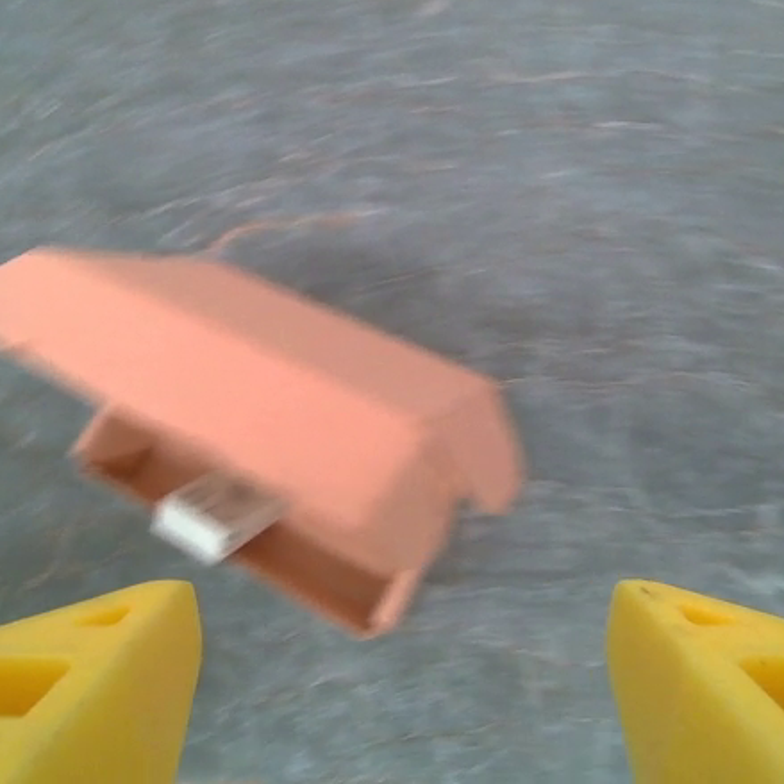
Prompt: Are my fingertips within 24 centimetres of the white tag at (211, 515)? Write 1 for yes and 0 for no.
Response: 1

